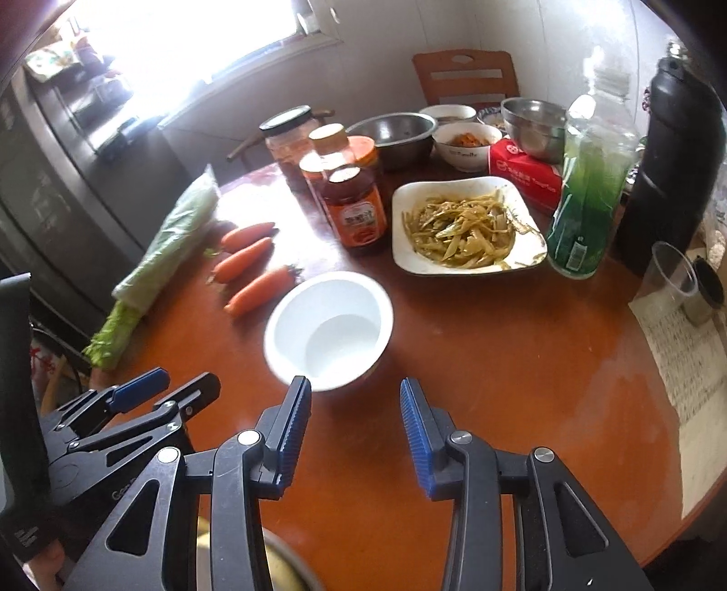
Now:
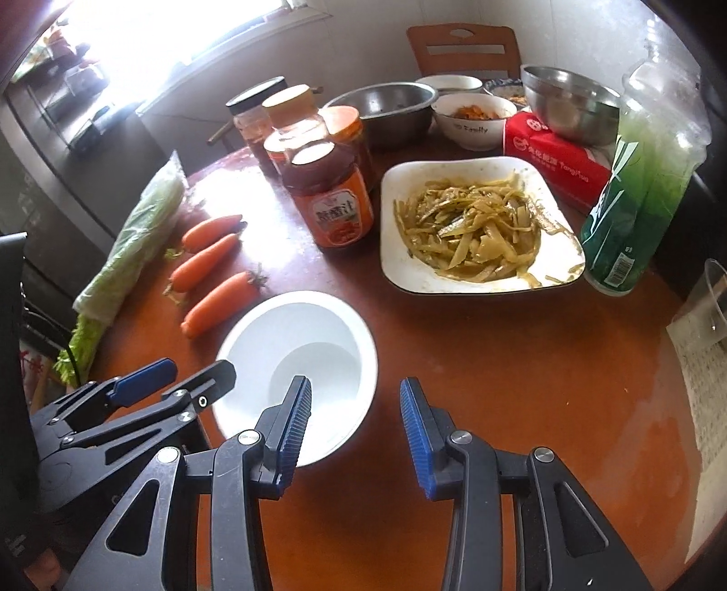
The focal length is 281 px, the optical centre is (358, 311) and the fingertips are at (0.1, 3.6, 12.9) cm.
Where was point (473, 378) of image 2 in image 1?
[464, 337]
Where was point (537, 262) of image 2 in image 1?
[511, 254]
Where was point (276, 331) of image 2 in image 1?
[313, 306]
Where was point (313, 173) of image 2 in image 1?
[344, 189]
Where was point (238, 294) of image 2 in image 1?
[278, 282]
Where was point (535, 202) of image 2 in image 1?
[512, 211]
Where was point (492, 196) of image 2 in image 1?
[477, 207]
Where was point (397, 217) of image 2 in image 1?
[404, 224]
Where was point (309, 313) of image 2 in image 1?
[341, 288]
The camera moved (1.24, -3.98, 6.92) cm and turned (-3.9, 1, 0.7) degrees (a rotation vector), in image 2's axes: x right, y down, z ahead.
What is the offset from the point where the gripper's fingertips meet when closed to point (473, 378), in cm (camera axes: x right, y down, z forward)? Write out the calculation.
Same point in image 1: (464, 337)
Lens distortion: small
Without the rotation = (464, 337) rotated by (3.9, -1, -0.7) degrees = (458, 316)
Disparity in y = 316 - 378 = -62 px
Pixels from centre = 316 - 311 = 5 px
Depth = (focal length * move down - pixels from centre * move ahead) / disparity = (281 * (-3.98) - 5 * 6.92) / (-62) = (-1118.38 - 34.6) / (-62) = -1152.98 / (-62) = 18.6 cm
Right of the camera: about 8.2 cm
Down from the camera: about 4.8 cm
Offset = (right, down, depth) - fingertips = (8.2, 4.8, 18.6) - (0.1, 3.6, 12.9) = (8.1, 1.2, 5.7) cm
Is that point where the fingertips would close? no
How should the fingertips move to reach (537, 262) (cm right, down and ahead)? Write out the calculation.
Same point in image 1: (511, 254)
Lens distortion: too large to triangulate
Depth by eye: about 18.7 cm
Right of the camera: about 14.1 cm
Down from the camera: about -3.9 cm
Offset = (right, down, depth) - fingertips = (14.1, -3.9, 18.7) - (0.1, 3.6, 12.9) = (14.0, -7.5, 5.8) cm
Is that point where the fingertips would close? no
